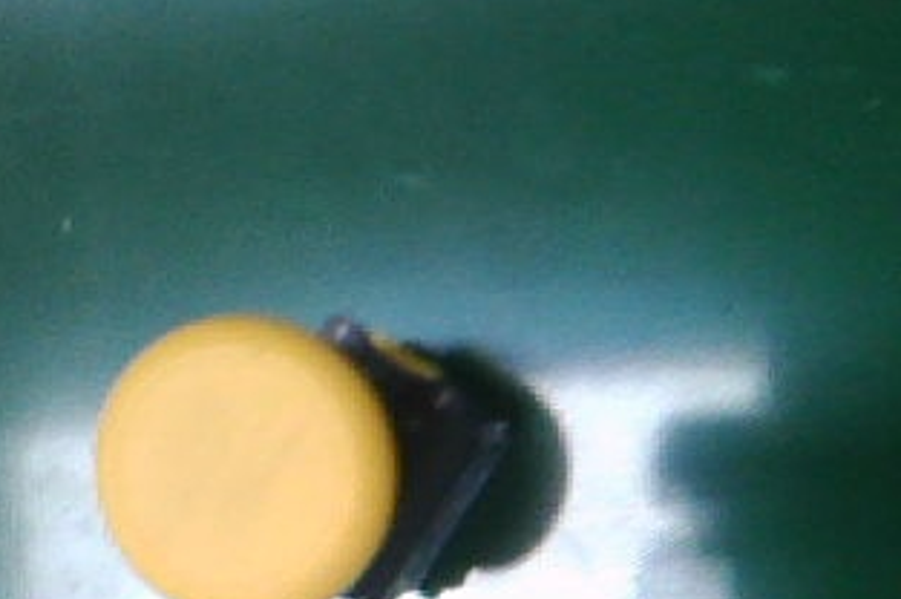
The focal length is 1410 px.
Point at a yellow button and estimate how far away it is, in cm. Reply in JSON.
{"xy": [243, 459], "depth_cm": 17.6}
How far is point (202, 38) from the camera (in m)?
0.247
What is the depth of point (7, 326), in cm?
25.5
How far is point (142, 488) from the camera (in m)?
0.178
